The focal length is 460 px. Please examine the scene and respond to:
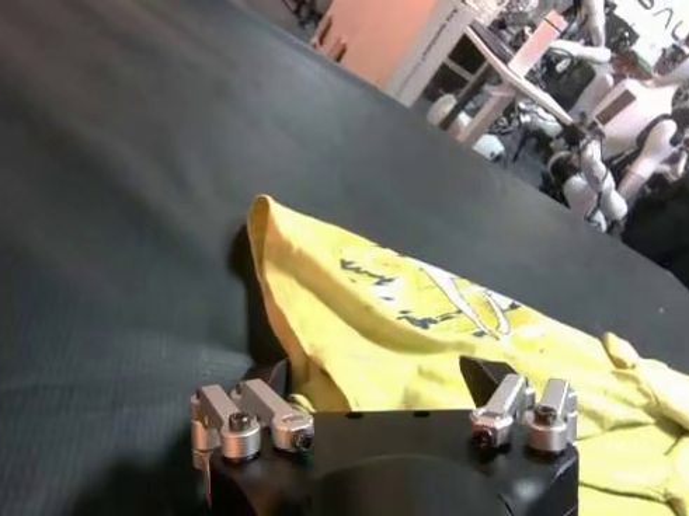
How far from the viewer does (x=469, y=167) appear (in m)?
0.58

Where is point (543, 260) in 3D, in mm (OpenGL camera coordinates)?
(233, -2, -529)

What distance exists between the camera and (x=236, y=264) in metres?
0.26

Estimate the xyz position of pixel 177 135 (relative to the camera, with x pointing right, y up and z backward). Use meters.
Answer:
(-0.107, 0.079, -0.298)

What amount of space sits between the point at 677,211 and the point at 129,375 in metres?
3.44

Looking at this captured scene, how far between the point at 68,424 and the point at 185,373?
0.155ft

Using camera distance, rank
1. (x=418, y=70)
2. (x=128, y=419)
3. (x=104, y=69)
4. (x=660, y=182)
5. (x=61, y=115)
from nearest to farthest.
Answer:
(x=128, y=419), (x=61, y=115), (x=104, y=69), (x=418, y=70), (x=660, y=182)

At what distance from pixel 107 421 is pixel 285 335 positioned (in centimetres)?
8.4

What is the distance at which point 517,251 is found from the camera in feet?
1.63

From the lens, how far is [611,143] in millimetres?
1958

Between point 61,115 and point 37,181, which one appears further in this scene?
point 61,115

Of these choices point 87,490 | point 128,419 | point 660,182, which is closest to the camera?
point 87,490

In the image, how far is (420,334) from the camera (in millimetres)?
258

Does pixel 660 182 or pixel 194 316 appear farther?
pixel 660 182

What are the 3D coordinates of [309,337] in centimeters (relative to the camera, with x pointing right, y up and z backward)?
(-1.7, -4.0, -23.1)

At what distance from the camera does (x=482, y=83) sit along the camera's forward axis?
237.7 cm

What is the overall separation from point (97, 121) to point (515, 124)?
2267 mm

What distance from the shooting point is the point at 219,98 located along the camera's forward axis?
354mm

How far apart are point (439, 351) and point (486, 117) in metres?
1.48

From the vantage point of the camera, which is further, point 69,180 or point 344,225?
point 344,225

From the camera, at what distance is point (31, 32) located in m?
0.28

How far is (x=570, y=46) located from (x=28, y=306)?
9.793ft

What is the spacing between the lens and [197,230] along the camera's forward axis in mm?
255
